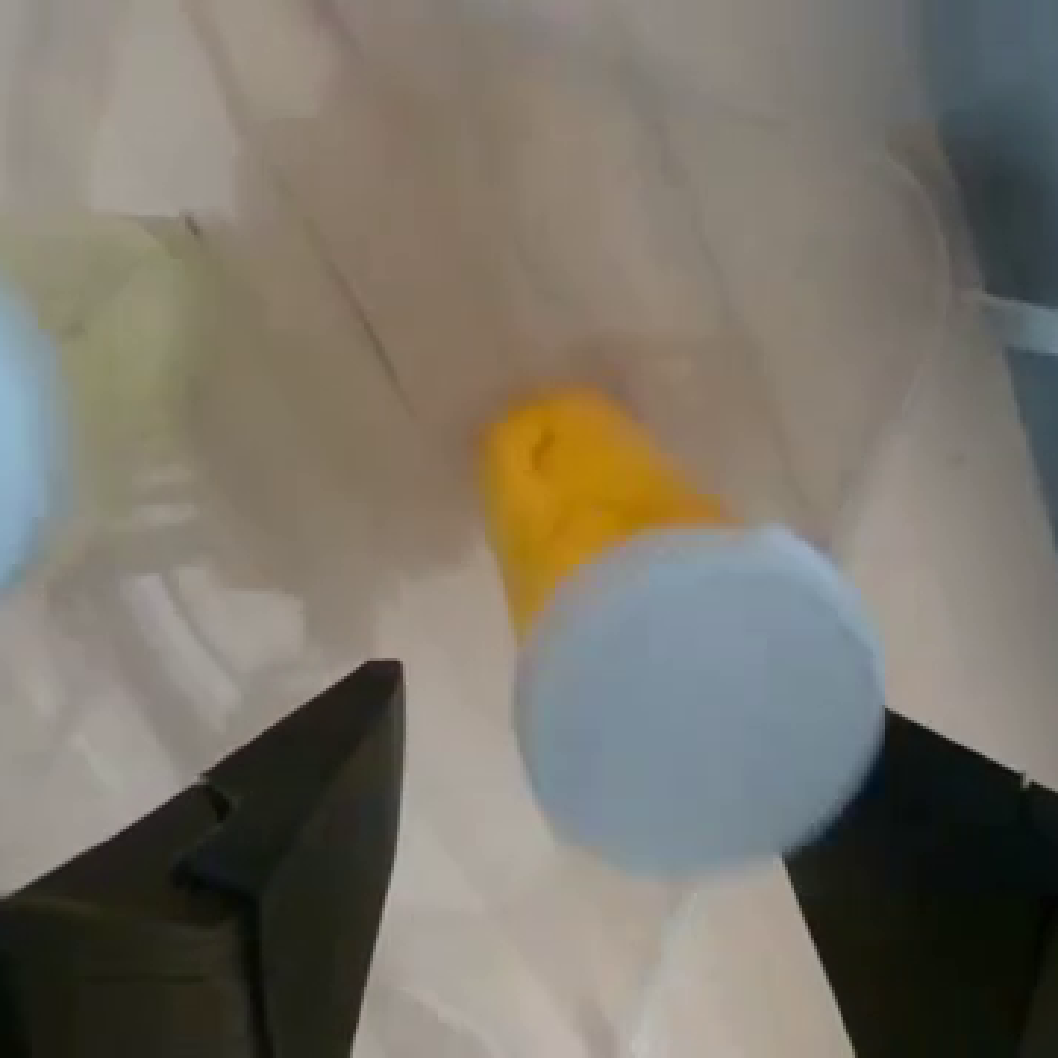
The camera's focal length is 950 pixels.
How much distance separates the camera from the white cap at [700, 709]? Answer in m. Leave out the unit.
0.071
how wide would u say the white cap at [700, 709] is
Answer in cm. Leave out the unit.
2.7
